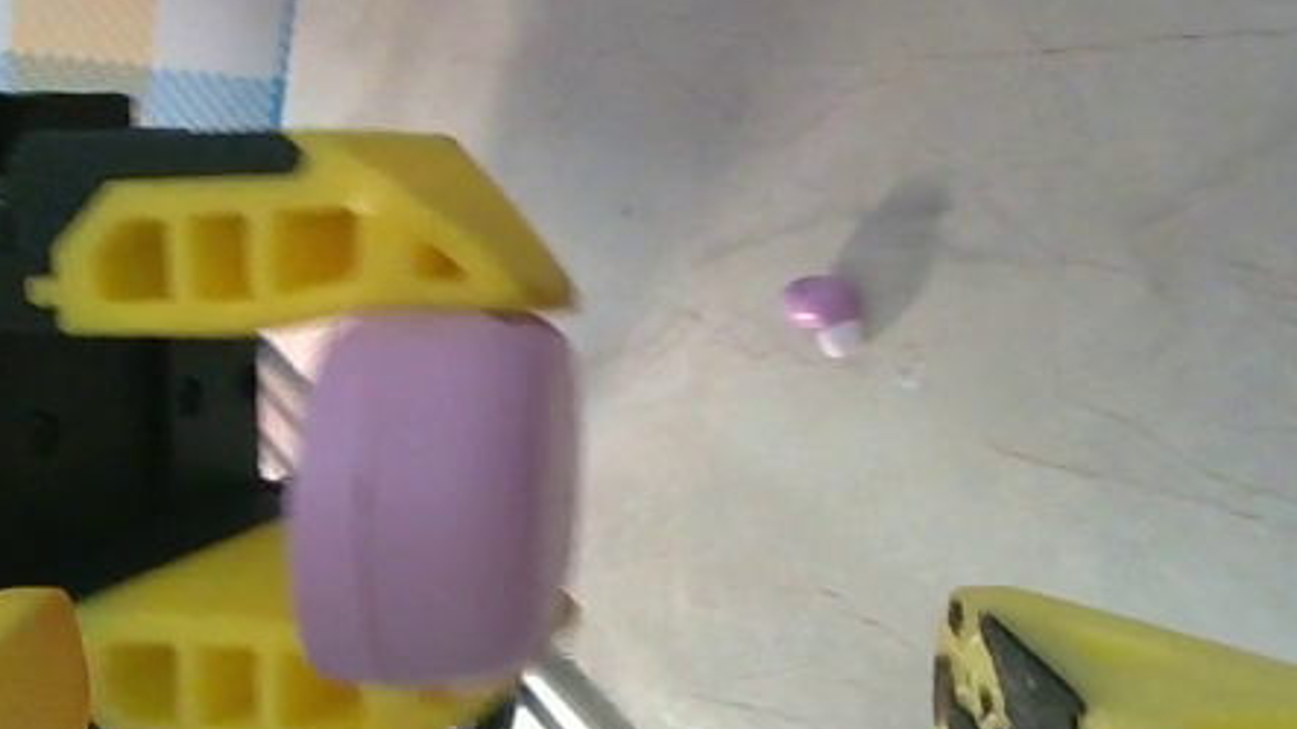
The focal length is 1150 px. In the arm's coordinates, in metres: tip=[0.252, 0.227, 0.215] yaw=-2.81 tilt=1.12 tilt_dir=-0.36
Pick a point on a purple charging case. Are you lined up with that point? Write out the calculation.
Purple charging case: pixel (431, 490)
Spot straight below the gripper: right of the picture
Offset right in the picture: about -0.026 m
Offset up in the picture: about 0.011 m
Picture right, in the arm's axes = (cos(yaw), sin(yaw)) = (cos(-2.81), sin(-2.81)) = (-0.946, -0.326)
Picture up, in the arm's axes = (-sin(yaw), cos(yaw)) = (0.326, -0.946)
Move = offset right * picture right + offset up * picture up = -0.026 * (-0.946, -0.326) + 0.011 * (0.326, -0.946) = (0.028, -0.002) m
Goal = tip + move = (0.252, 0.227) + (0.028, -0.002) = (0.280, 0.225) m
Length of the move = sqrt(0.028^2 + (-0.002)^2) = 0.028 m
Lined up (within 0.02 m)? 0.028 >= 0.02, so no
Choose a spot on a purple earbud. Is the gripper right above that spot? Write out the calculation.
Purple earbud: pixel (827, 308)
Spot straight below the gripper: right of the picture
Offset right in the picture: about -0.144 m
Offset up in the picture: about 0.044 m
Picture right, in the arm's axes = (cos(yaw), sin(yaw)) = (cos(-2.81), sin(-2.81)) = (-0.946, -0.326)
Picture up, in the arm's axes = (-sin(yaw), cos(yaw)) = (0.326, -0.946)
Move = offset right * picture right + offset up * picture up = -0.144 * (-0.946, -0.326) + 0.044 * (0.326, -0.946) = (0.151, 0.005) m
Goal = tip + move = (0.252, 0.227) + (0.151, 0.005) = (0.403, 0.232) m
Length of the move = sqrt(0.151^2 + 0.005^2) = 0.151 m
Lined up (within 0.02 m)? 0.151 >= 0.02, so no
